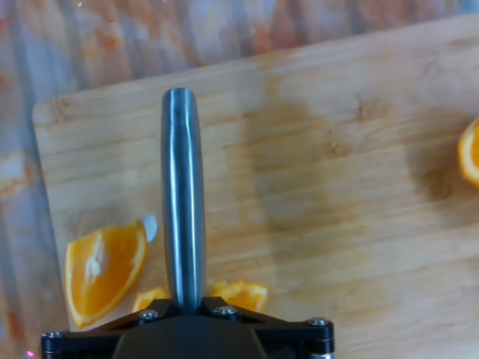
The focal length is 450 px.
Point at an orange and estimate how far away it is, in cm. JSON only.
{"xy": [106, 271], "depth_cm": 27.1}
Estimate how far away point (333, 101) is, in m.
0.306
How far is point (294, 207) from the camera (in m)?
0.303
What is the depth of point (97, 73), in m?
0.324
